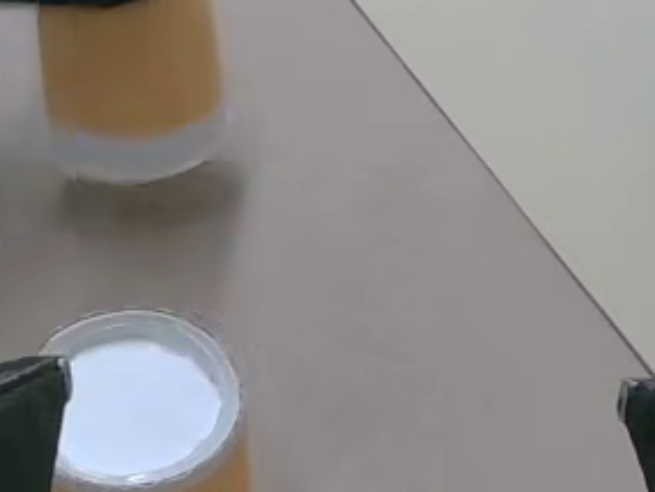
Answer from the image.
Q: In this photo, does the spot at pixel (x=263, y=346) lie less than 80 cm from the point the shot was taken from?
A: Yes.
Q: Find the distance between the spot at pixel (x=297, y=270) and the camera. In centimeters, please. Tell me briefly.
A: The camera sees the spot at pixel (x=297, y=270) at a depth of 36.3 cm.
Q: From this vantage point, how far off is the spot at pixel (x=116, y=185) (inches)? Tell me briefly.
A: Seen from the camera, the spot at pixel (x=116, y=185) lies at a depth of 15.1 in.
